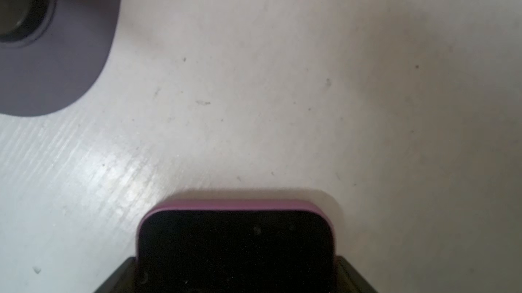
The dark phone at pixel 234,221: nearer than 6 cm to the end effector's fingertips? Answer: yes
